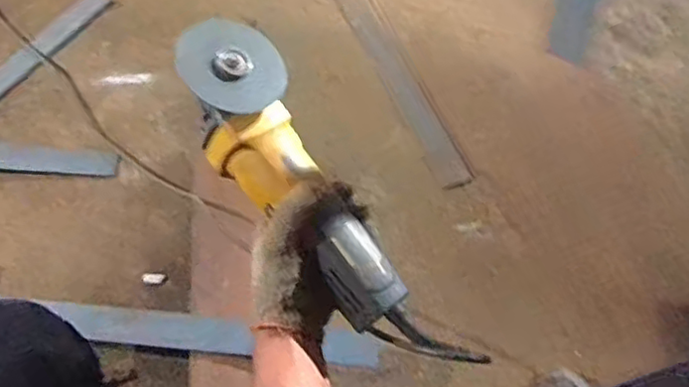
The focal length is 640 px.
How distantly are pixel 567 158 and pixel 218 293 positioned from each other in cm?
58.8

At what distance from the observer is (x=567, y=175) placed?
1.029m

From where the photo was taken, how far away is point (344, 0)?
114.4 cm

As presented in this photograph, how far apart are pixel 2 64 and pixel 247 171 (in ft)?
2.455

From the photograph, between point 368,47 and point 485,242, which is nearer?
point 485,242

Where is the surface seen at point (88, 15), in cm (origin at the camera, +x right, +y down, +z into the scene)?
(-45.9, -32.0, 112.1)

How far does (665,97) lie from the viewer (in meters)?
1.090

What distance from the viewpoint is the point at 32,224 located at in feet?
3.082

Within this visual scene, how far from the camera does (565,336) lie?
0.900 meters

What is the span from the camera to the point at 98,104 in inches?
40.79

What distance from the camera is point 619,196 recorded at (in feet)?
3.324

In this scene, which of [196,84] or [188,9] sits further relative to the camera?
[188,9]

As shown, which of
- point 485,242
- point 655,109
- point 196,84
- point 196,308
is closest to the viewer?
point 196,84

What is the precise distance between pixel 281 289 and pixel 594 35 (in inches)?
34.65

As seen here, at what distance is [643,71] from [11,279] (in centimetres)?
106.4

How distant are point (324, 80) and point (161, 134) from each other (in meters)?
0.282

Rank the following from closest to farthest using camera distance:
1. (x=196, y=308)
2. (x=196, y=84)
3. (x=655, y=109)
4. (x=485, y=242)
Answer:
(x=196, y=84), (x=196, y=308), (x=485, y=242), (x=655, y=109)

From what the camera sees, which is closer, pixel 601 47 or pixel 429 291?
pixel 429 291

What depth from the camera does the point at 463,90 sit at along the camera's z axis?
3.547 feet

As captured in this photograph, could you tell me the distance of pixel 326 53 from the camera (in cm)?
109.0

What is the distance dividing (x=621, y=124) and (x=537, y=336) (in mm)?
402

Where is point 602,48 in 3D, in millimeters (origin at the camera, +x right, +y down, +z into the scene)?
(447, -253, 1137)

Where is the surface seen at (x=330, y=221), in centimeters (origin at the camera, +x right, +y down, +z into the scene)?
(-1.2, 2.3, 52.5)
